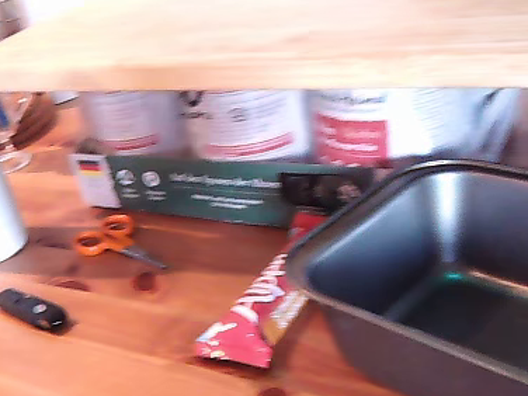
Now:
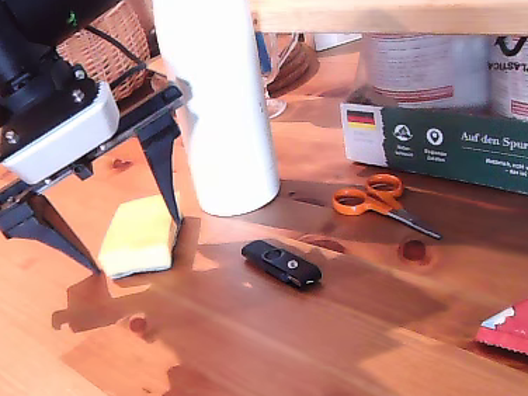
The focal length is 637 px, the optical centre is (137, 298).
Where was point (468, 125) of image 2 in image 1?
[175, 167]
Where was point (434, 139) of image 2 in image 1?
[151, 181]
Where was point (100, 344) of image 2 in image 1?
out of view
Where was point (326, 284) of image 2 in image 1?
[72, 322]
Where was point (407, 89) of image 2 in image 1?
[122, 138]
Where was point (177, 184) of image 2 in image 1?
out of view
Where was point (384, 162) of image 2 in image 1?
[117, 204]
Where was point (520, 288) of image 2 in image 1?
[226, 304]
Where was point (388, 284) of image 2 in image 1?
[125, 315]
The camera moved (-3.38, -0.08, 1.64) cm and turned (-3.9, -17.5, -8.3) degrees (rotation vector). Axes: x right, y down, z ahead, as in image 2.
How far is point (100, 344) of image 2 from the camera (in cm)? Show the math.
Match in image 1: out of view, so can't triangulate
Depth by eye ≈ 43.8 cm
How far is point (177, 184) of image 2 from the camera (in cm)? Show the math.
Match in image 1: out of view, so can't triangulate
Depth by eye ≈ 61.7 cm
